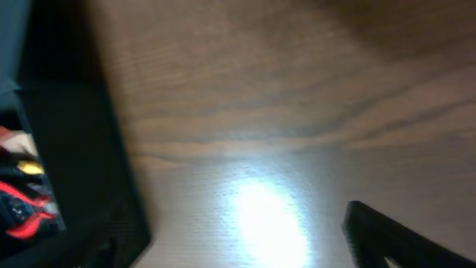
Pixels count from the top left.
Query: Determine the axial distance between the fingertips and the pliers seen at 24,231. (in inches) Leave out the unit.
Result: 5.4
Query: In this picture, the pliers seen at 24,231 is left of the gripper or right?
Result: left
